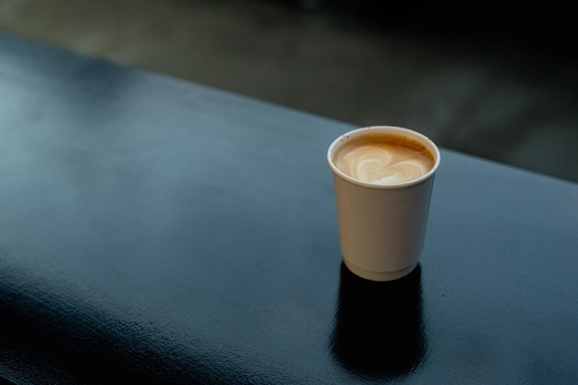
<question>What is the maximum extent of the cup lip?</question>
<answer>That's around 3.2 inches.</answer>
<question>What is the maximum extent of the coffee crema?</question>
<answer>That's around 2.9 inches.</answer>
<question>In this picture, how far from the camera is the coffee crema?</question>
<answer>Maybe 30.3 inches.</answer>
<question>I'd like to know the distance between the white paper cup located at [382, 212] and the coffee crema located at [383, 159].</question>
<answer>Best guess: 2.1 inches.</answer>
